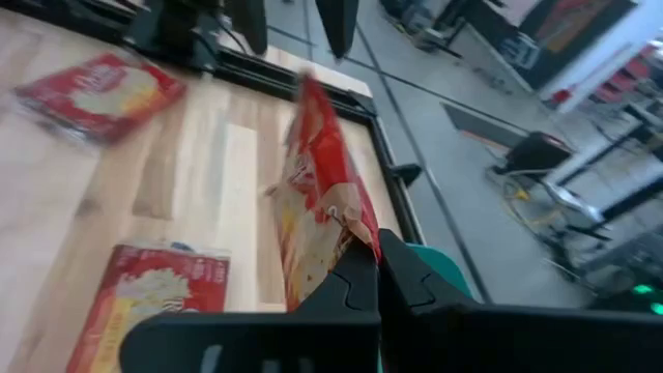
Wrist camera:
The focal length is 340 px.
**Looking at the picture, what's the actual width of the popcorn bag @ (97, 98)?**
16.2 cm

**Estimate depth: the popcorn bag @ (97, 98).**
38.7 cm

